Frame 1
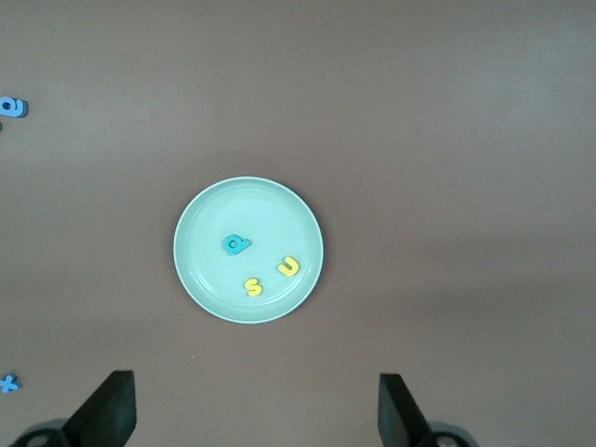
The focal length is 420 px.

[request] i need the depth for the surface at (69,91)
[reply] 542 millimeters
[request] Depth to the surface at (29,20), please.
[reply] 529 millimeters
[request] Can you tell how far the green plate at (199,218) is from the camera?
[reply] 554 millimeters
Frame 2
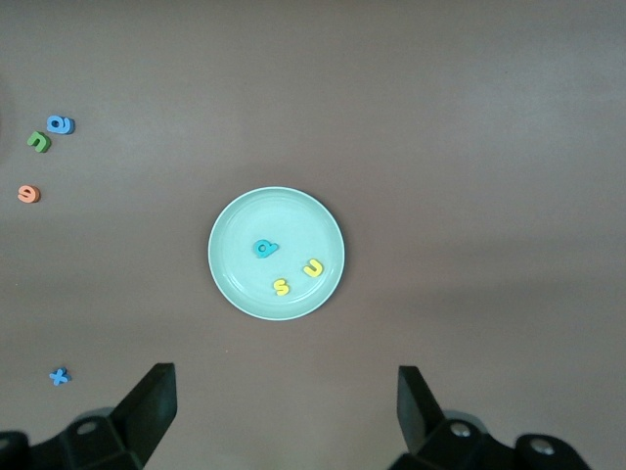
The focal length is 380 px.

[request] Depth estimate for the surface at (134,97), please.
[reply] 542 millimeters
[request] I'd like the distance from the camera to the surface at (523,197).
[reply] 556 millimeters
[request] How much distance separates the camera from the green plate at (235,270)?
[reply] 574 millimeters
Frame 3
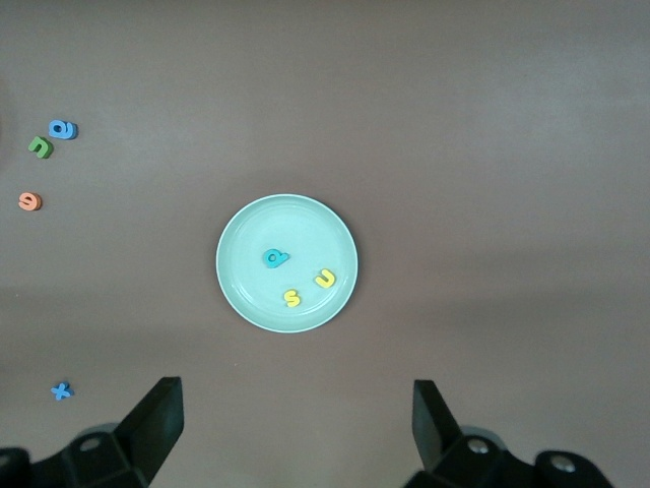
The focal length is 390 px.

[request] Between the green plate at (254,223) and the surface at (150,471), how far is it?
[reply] 448 millimeters
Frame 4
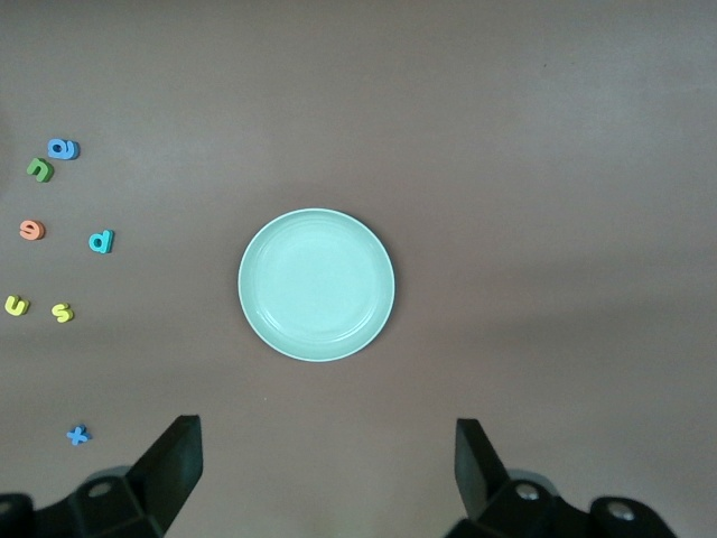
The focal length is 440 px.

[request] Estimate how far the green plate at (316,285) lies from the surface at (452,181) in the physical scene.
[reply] 219 millimeters
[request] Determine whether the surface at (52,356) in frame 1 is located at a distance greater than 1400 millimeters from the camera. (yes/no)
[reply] no
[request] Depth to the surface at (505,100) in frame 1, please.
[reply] 547 millimeters
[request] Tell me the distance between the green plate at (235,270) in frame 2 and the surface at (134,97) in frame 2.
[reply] 290 millimeters
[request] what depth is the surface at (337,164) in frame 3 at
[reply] 552 millimeters
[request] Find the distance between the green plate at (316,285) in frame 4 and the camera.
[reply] 569 millimeters
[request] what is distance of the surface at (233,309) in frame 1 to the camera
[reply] 574 millimeters
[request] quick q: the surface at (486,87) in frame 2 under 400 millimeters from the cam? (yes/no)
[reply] no
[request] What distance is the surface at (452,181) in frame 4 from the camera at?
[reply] 548 millimeters
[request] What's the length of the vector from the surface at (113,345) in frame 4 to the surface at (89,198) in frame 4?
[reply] 202 millimeters
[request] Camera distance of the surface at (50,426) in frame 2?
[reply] 635 millimeters
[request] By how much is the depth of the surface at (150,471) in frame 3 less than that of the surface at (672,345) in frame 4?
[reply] 456 millimeters
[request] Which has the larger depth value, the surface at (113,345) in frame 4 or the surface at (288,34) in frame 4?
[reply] the surface at (113,345) in frame 4
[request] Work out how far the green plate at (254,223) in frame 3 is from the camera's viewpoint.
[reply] 557 millimeters
